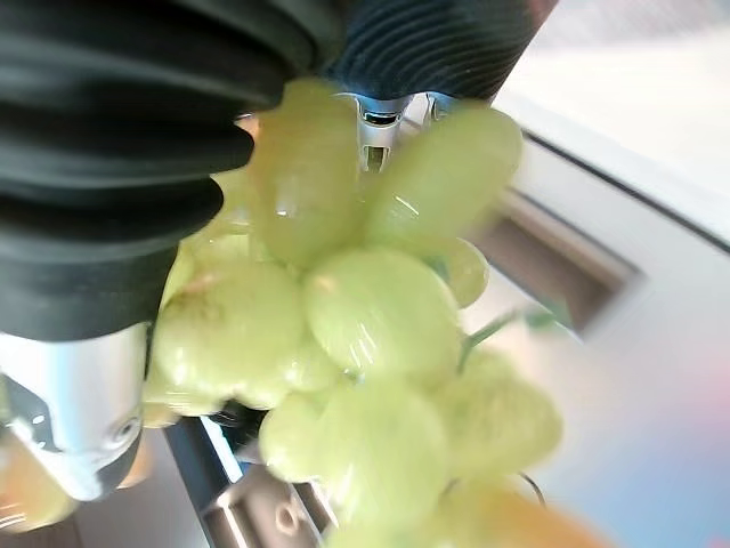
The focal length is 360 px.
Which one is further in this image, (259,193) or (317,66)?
(259,193)

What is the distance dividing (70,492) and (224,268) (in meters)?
0.06

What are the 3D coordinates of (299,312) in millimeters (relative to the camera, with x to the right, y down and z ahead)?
(-11, 4, 81)

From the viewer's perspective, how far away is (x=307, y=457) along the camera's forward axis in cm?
7.9

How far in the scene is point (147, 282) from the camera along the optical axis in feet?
0.20

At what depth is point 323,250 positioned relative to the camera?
90 millimetres

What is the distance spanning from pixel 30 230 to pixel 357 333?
0.05 m

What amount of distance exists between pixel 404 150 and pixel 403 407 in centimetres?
5.7

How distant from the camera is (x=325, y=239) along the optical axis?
89mm

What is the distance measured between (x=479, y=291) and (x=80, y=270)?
96mm

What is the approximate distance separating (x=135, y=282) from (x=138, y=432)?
0.129 ft

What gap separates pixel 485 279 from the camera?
111mm

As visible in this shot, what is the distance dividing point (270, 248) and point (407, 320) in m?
0.04

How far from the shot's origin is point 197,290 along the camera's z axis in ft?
0.27

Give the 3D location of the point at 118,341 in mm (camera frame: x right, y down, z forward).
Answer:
(-40, 9, 65)

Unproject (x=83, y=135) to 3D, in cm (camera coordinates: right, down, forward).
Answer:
(-3.1, -1.9, 4.4)

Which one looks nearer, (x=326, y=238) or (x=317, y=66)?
(x=317, y=66)

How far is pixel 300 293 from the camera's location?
8.2 centimetres

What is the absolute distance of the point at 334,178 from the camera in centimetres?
8.7

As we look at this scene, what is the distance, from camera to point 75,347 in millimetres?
61
